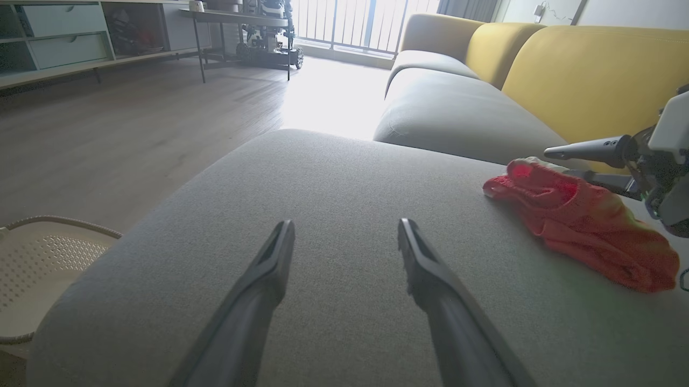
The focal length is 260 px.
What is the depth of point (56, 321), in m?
0.224
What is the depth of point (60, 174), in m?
0.869
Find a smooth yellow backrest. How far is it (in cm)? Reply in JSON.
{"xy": [581, 76], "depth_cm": 77.2}
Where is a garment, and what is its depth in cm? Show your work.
Location: (581, 225)
Edges: (568, 256), (603, 187)
Size in pixels = sqrt((603 - 568)^2 + (256 - 187)^2) = 77 px
Physical size: about 8.5 cm
Distance from the camera = focal length * physical size / size in pixels = 260 * 8.5 / 77 = 28.7 cm
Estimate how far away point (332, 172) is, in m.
0.396
